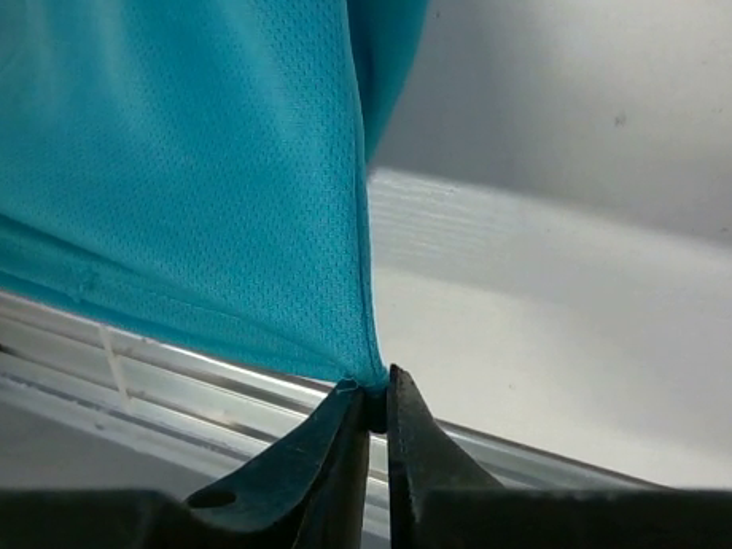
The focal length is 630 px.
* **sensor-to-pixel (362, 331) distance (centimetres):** 14.5
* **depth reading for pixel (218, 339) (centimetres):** 17.2
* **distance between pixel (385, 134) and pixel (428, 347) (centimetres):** 8.6
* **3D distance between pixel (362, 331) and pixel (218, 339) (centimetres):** 4.7
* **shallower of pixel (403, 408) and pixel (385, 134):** pixel (403, 408)
